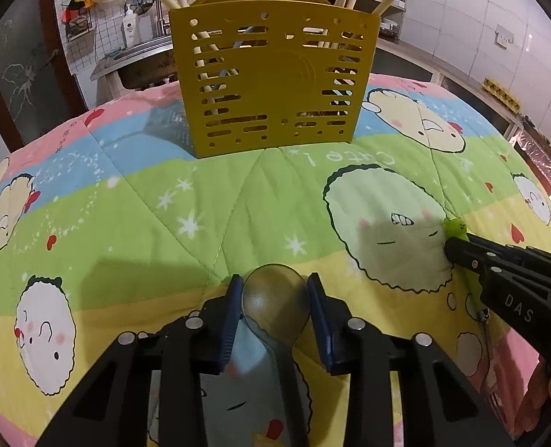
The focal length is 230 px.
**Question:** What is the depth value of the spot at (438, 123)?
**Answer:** 24 cm

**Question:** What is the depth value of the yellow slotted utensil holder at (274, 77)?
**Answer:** 14 cm

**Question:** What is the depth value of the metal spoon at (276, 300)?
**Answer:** 11 cm

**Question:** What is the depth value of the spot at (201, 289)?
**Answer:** 12 cm

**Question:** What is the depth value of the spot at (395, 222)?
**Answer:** 15 cm

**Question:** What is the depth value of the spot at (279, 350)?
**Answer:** 10 cm

